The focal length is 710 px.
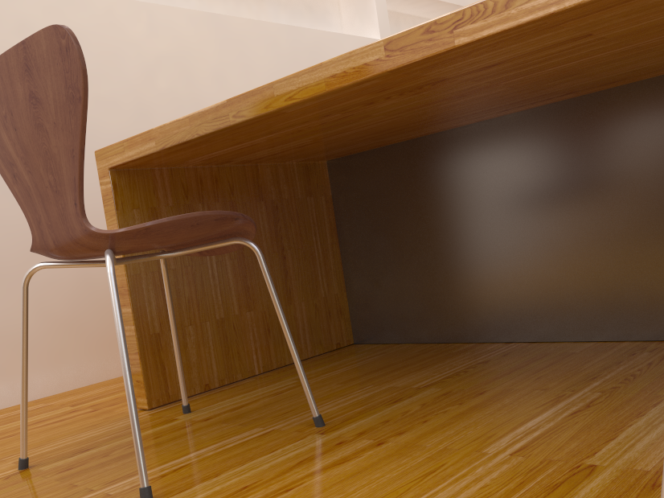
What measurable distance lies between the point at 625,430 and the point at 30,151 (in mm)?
985

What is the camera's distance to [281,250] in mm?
1974

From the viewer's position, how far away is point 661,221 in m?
1.52

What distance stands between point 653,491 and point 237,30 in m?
2.34

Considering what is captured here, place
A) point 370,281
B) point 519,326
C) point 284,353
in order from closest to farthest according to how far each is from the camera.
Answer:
point 519,326 → point 284,353 → point 370,281

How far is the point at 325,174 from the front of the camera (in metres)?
2.14

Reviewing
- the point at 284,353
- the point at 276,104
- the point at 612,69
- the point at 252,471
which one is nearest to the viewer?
the point at 252,471

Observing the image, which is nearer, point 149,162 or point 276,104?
point 276,104

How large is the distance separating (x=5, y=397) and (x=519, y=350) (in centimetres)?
139

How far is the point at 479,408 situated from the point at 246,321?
2.62ft

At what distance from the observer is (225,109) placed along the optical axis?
1316 mm

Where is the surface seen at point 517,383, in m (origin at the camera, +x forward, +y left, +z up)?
(1.36, -0.36, -0.26)

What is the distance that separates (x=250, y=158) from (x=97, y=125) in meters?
0.70

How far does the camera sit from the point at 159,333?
1665 millimetres

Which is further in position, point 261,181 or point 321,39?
point 321,39

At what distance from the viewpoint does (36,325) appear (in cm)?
204

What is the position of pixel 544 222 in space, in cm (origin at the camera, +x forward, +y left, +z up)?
(170, -50, 6)

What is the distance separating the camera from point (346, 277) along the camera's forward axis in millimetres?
2141

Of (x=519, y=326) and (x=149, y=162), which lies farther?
(x=519, y=326)

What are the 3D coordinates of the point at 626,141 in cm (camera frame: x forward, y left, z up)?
(155, -64, 23)

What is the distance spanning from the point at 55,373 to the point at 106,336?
19 centimetres

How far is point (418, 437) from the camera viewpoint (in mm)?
1109

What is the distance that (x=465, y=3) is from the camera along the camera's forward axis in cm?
395
